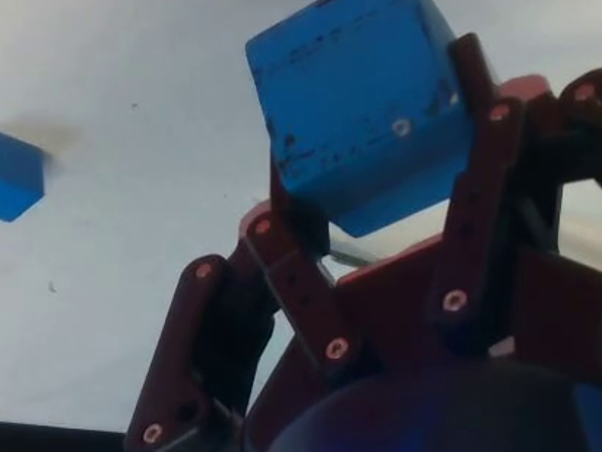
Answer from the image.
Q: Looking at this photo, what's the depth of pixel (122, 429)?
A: Approximately 81.3 centimeters.
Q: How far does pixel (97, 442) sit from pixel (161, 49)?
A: Approximately 73.5 centimeters.
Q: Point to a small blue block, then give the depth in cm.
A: (0, 174), 40.5 centimeters
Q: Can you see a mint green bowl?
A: No.
